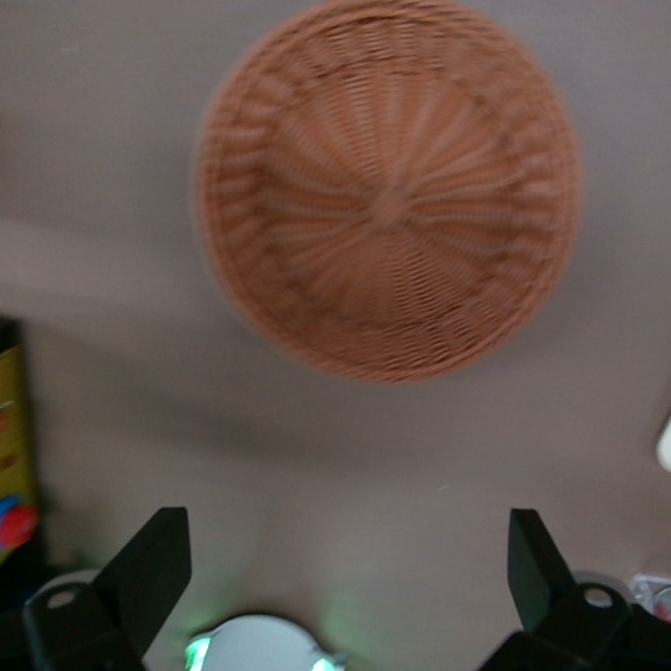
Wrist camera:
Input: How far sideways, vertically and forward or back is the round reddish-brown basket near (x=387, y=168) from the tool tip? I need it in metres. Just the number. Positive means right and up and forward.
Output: 0.009, 0.147, 0.314
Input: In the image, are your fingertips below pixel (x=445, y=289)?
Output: yes
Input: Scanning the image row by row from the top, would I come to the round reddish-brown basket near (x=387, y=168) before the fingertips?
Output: yes
